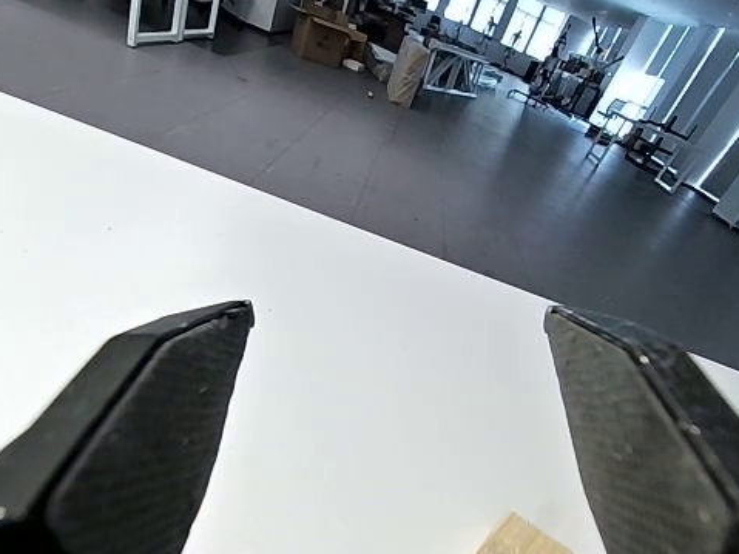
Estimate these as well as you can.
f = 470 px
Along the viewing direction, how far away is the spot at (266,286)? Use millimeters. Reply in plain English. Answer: It's 330 millimetres away.
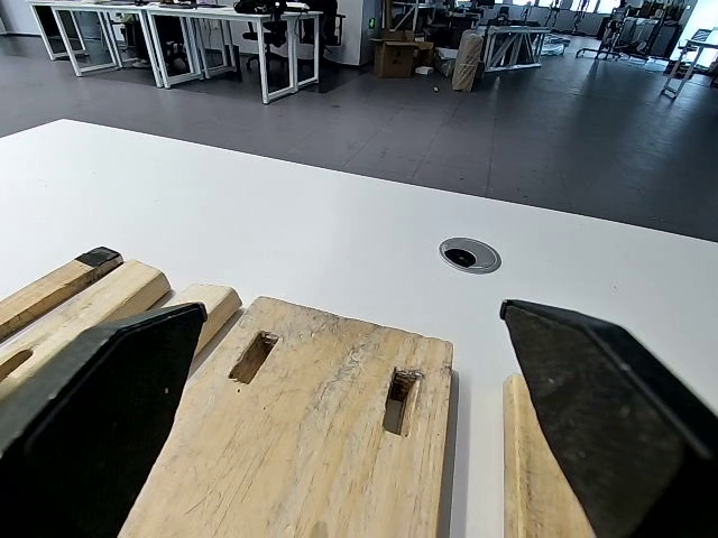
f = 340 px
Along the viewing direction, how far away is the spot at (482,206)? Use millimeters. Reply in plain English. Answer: It's 408 millimetres away.
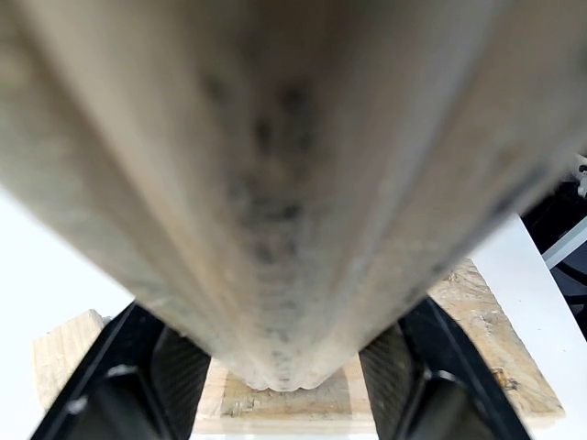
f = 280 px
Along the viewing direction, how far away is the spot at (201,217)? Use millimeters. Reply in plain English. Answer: It's 43 millimetres away.
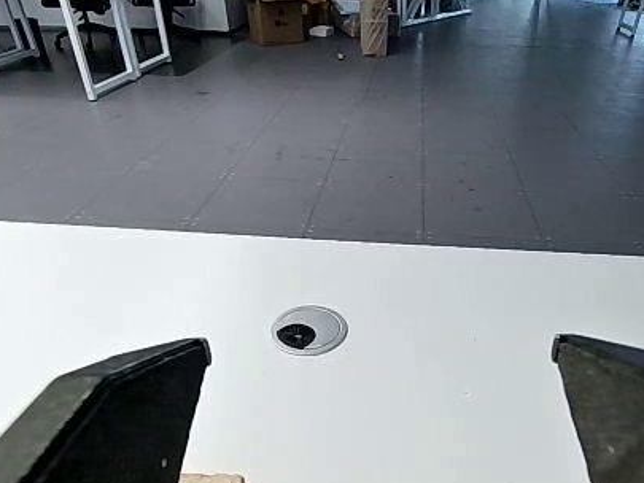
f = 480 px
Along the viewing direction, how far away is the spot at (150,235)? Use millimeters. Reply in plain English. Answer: It's 499 millimetres away.
